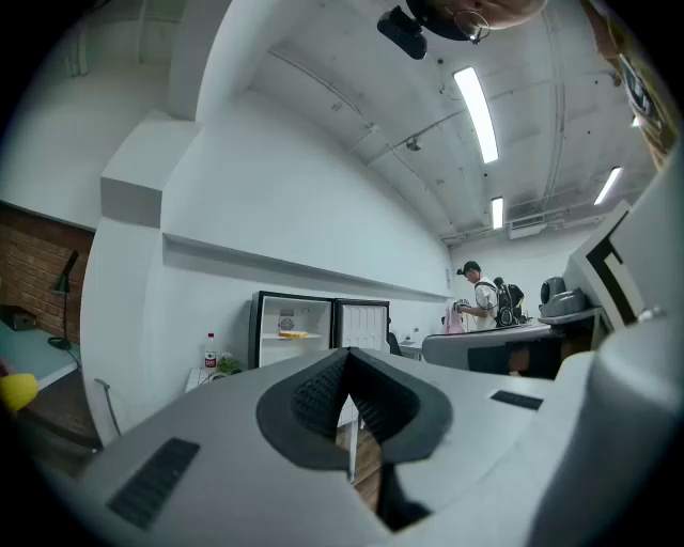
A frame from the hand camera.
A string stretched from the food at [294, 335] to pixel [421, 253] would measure 2.5 metres.
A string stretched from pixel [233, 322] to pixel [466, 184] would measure 3.6 metres.
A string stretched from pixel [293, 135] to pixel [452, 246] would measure 4.7 metres.
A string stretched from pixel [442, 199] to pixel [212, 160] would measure 3.4 metres.
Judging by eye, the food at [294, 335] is 0.7 metres from the camera.
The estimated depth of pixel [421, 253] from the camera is 2.6 metres.
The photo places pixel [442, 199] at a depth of 2.6 metres.
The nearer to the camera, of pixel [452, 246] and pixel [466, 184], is pixel [466, 184].
